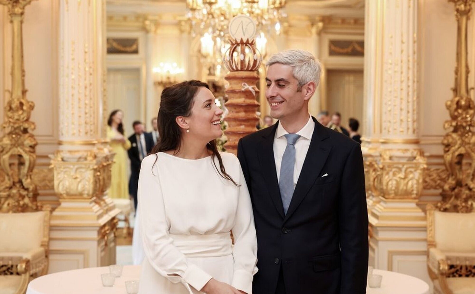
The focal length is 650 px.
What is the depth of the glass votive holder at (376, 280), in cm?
345.9
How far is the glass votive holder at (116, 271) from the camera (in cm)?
361.7
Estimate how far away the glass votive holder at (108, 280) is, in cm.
345.5
